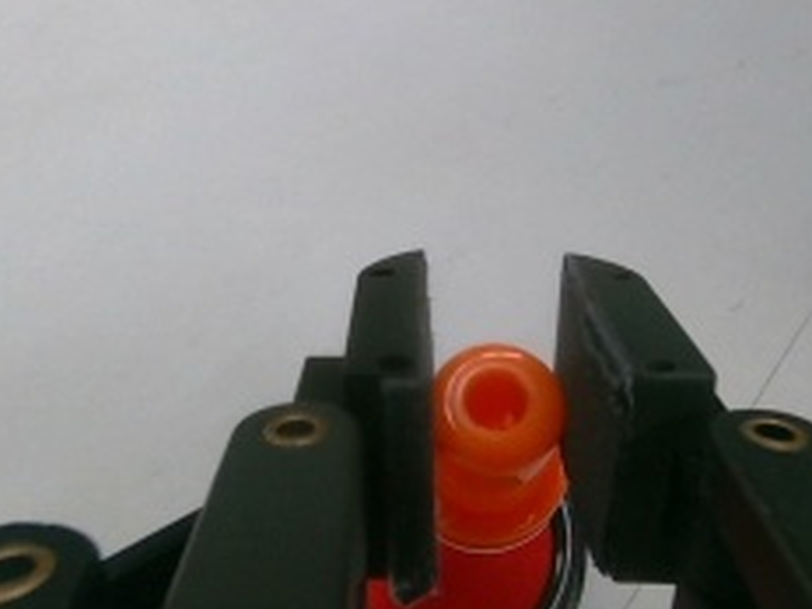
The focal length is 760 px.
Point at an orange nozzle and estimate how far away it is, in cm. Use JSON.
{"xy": [498, 400], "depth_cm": 10.4}
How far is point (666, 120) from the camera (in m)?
0.26
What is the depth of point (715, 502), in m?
0.07
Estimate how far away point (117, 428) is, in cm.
16.5
